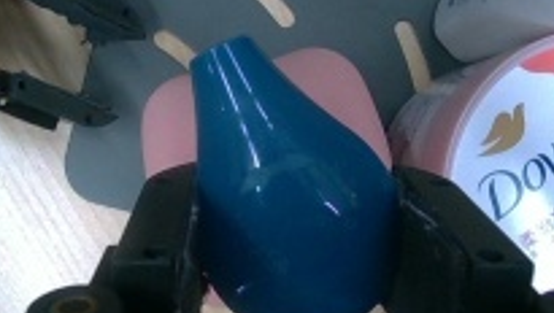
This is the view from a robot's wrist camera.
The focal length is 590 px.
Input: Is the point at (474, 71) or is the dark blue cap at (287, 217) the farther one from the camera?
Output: the point at (474, 71)
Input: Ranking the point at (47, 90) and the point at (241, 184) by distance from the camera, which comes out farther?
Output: the point at (47, 90)
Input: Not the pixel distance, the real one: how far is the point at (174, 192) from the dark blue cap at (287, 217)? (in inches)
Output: 0.8 in
